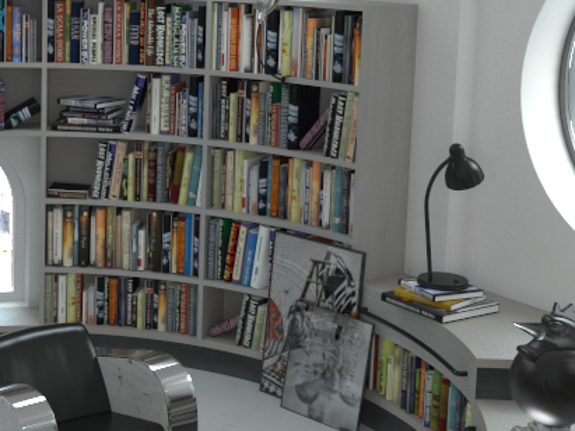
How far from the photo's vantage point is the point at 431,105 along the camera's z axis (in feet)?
20.3

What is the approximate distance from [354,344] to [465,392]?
2.83 feet

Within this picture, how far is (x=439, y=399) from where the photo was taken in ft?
19.1

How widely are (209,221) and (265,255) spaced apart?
14.5 inches

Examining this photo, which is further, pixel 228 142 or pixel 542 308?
pixel 228 142

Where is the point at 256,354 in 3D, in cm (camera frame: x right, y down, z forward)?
(-17, 74, 676)

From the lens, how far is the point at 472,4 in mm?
6022

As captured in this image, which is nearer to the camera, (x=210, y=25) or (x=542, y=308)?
(x=542, y=308)

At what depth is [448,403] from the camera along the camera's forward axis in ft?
18.8

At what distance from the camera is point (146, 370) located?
5059mm

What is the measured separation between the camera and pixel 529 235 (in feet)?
19.7

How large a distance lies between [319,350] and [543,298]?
1.11 metres

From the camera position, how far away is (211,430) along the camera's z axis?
20.1 feet

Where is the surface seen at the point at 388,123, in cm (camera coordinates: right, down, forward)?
(49, -45, 621)

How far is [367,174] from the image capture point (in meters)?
6.18

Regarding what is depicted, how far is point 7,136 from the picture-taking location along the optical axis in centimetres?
701

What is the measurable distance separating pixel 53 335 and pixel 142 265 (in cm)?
170

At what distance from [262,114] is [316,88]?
312 millimetres

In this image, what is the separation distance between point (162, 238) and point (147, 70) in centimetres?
94

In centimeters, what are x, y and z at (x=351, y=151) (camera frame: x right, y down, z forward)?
(31, -32, 618)
